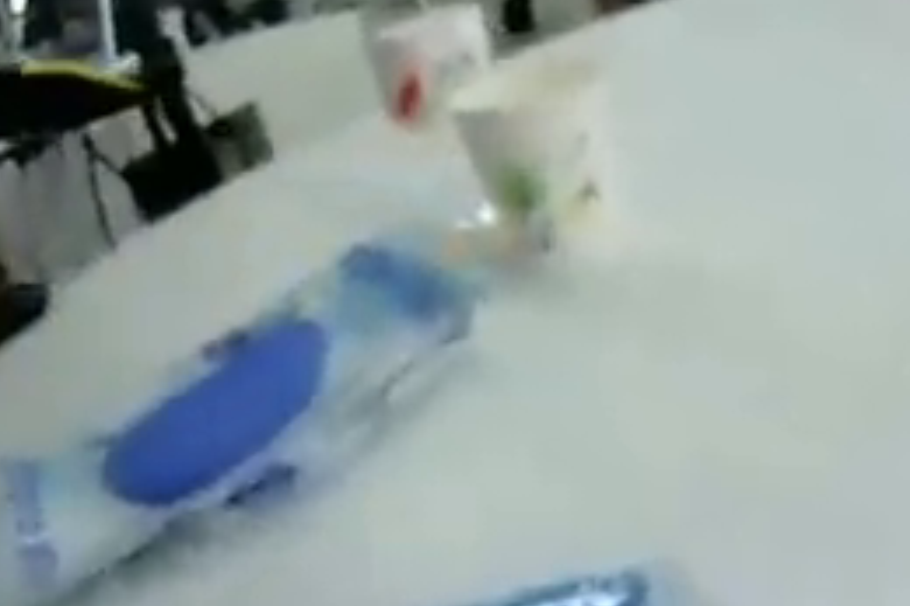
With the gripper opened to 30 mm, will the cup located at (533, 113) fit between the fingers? Nope.
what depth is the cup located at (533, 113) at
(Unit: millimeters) Around 270 mm.
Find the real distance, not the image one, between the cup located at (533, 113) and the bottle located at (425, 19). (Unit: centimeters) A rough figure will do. Somewhere around 9 cm.
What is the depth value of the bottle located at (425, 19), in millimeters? I'd estimate 310 mm.
